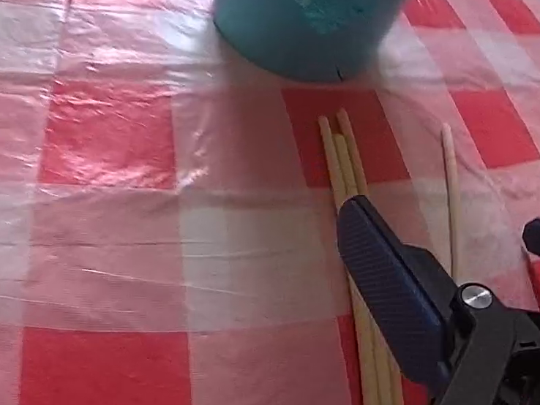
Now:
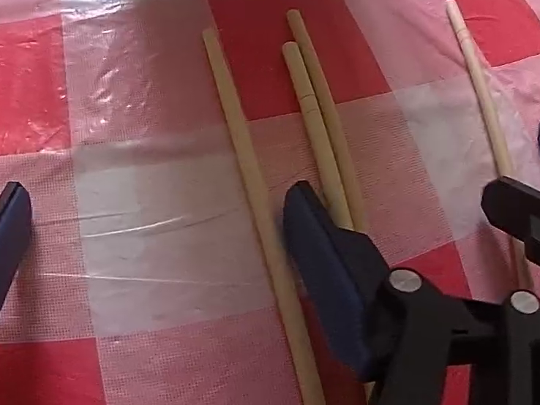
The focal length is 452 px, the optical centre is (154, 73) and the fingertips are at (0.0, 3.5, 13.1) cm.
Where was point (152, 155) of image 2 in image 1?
[238, 202]
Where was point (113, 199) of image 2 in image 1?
[208, 231]
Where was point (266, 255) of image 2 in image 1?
[318, 284]
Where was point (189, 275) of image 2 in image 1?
[262, 292]
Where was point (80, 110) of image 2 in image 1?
[184, 161]
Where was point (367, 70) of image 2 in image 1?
[394, 161]
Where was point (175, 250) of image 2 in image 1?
[252, 272]
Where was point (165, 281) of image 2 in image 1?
[244, 294]
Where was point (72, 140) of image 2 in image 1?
[178, 184]
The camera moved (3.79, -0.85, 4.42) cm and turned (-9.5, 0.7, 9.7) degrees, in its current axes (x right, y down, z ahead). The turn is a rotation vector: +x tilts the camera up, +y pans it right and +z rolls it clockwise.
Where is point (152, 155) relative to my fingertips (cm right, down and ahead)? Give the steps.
In image 1: (238, 202)
Lens distortion: small
Without the rotation = (238, 202) rotated by (9.5, -0.7, -9.7) degrees = (244, 109)
Shift in x = 244 - 152 = 92 px
Pixels from centre = 244 - 154 = 90 px
Depth = (focal length * move right - pixels from centre * move ahead) / shift = (452 * 3.79 - 90 * 4.42) / 92 = (1713.08 - 397.8) / 92 = 1315.28 / 92 = 14.3 cm
Right of the camera = (x - centre x) * depth / focal length = (152 - 154) * 14.3 / 452 = -0.1 cm
Down from the camera = (y - centre y) * depth / focal length = (155 - 73) * 14.3 / 452 = 2.6 cm
Offset = (right, down, depth) - fingertips = (-0.1, 2.6, 14.3) - (0.0, 3.5, 13.1) = (-0.1, -0.9, 1.2) cm
Between the fingers? maybe
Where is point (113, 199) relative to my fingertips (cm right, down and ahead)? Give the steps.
In image 1: (208, 231)
Lens distortion: small
Without the rotation = (208, 231) rotated by (9.5, -0.7, -9.7) degrees = (219, 141)
Shift in x = 219 - 113 = 106 px
Pixels from centre = 219 - 154 = 65 px
Depth = (focal length * move right - pixels from centre * move ahead) / shift = (452 * 3.79 - 65 * 4.42) / 106 = (1713.08 - 287.3) / 106 = 1425.78 / 106 = 13.5 cm
Right of the camera = (x - centre x) * depth / focal length = (113 - 154) * 13.5 / 452 = -1.2 cm
Down from the camera = (y - centre y) * depth / focal length = (199 - 73) * 13.5 / 452 = 3.8 cm
Offset = (right, down, depth) - fingertips = (-1.2, 3.8, 13.5) - (0.0, 3.5, 13.1) = (-1.2, 0.3, 0.4) cm
Between the fingers? yes
